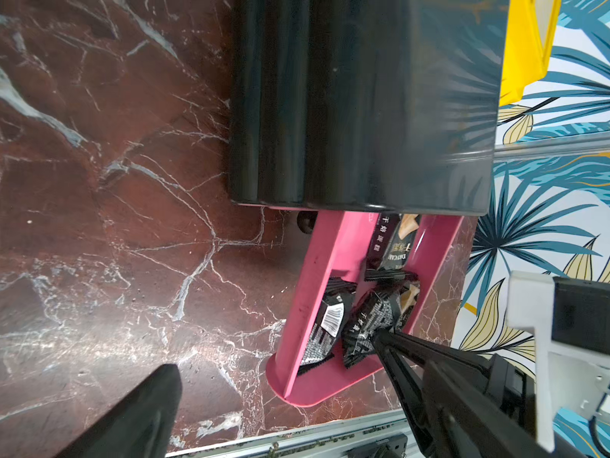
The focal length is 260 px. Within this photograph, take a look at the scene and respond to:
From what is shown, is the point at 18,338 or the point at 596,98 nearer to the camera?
the point at 18,338

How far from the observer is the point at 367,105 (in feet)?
0.423

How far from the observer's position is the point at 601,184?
62.7 centimetres

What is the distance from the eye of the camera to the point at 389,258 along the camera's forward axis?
223 mm

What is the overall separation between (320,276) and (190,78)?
0.210 m

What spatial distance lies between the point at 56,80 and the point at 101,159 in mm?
55

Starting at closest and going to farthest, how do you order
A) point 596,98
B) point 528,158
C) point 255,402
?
point 255,402 → point 596,98 → point 528,158

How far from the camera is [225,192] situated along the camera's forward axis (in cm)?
26.5

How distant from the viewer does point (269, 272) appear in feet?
1.010

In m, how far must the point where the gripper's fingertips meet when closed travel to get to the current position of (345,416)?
0.423

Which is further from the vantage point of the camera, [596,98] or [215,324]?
[596,98]

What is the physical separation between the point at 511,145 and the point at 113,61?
0.958 meters

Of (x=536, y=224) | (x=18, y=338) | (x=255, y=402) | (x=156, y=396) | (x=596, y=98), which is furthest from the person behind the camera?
(x=536, y=224)

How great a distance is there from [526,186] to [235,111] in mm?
857

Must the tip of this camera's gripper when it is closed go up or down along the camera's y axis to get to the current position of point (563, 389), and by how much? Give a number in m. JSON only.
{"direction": "down", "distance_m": 0.034}

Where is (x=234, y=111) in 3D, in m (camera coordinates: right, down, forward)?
(-0.064, -0.100, 0.230)

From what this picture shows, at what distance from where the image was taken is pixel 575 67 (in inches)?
20.32

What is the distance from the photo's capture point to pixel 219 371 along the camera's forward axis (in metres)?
0.279

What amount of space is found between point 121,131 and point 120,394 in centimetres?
21.1

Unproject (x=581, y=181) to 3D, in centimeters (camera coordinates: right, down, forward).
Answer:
(69.5, -11.1, 65.4)

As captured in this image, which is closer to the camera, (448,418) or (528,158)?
(448,418)

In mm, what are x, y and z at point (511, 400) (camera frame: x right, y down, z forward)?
(134, 104, 168)

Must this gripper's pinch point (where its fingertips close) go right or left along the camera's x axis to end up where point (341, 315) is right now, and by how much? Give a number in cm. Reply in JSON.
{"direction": "right", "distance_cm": 2.9}

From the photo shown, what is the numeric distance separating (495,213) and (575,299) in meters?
0.764

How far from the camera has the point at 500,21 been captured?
0.204 m

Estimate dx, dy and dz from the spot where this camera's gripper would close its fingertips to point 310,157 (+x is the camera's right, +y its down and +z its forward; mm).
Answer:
(5, -89, 54)

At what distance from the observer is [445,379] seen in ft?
0.274
